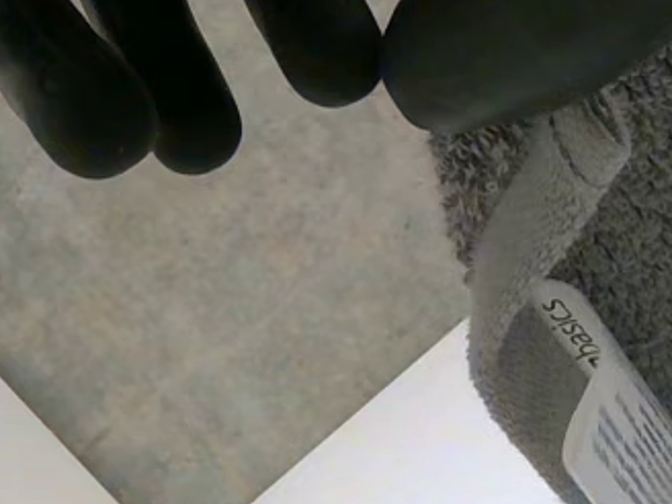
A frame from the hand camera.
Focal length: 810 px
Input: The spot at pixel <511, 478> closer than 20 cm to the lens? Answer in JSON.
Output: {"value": false}
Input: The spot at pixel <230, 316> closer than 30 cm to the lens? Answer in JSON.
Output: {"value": false}
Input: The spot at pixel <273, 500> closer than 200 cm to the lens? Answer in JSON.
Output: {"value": true}
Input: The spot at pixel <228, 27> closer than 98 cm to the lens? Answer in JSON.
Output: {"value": true}
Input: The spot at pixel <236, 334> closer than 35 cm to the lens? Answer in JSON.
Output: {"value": false}
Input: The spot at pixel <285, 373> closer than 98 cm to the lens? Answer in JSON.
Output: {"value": true}
